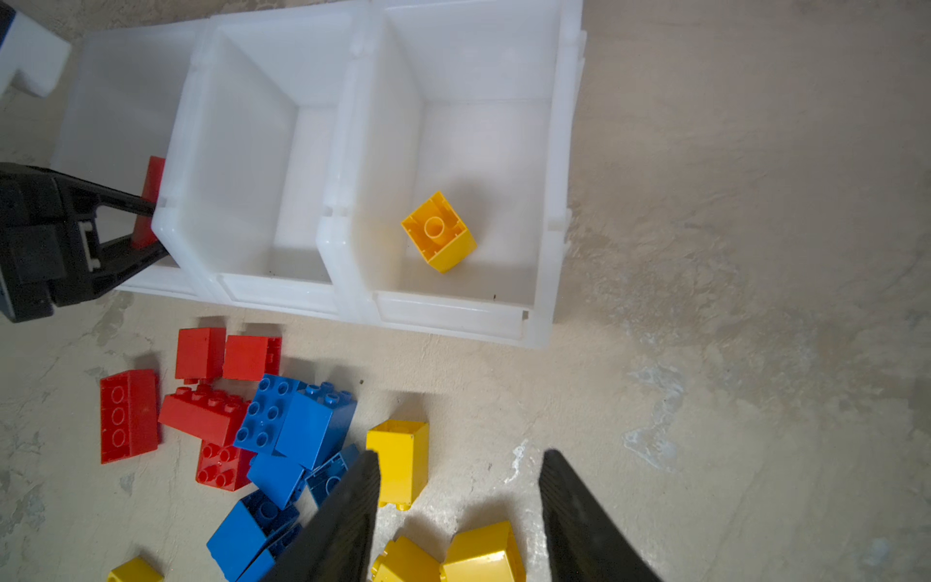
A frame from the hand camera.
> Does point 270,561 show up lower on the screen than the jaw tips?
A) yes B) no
A
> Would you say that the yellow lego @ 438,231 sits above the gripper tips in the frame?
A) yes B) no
A
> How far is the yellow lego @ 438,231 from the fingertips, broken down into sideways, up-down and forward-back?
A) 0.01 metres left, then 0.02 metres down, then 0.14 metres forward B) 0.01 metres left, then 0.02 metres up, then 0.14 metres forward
B
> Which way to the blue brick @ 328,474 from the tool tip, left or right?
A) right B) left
B
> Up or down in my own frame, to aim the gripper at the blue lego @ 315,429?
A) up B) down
B
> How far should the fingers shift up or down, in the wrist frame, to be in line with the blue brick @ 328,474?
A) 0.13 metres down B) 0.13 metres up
A
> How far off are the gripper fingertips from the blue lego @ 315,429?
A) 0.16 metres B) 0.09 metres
A
